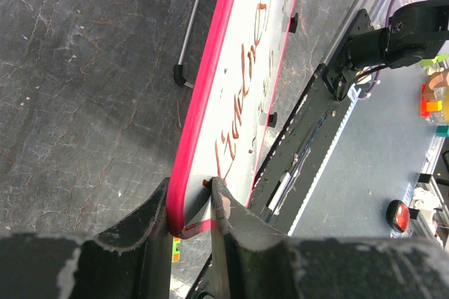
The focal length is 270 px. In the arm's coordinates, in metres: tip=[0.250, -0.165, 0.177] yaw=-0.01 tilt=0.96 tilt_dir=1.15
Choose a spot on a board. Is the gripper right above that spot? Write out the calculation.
Board: pixel (221, 152)
Spot straight below the gripper: (115, 162)
Gap right in the image ≈ 0.012 m
Gap up in the image ≈ 0.017 m
Image right, in the arm's axes = (cos(yaw), sin(yaw)) = (cos(-0.01), sin(-0.01)) = (1.000, -0.010)
Image up, in the arm's axes = (-sin(yaw), cos(yaw)) = (0.010, 1.000)
Move = gap right × image right + gap up × image up = 0.012 × (1.000, -0.010) + 0.017 × (0.010, 1.000) = (0.012, 0.017) m
New position = tip + move = (0.250, -0.165) + (0.012, 0.017) = (0.262, -0.148) m
Length of the move = √(0.012² + 0.017²) = 0.021 m
Lined up (within 0.02 m)? 0.021 ≥ 0.02, so no
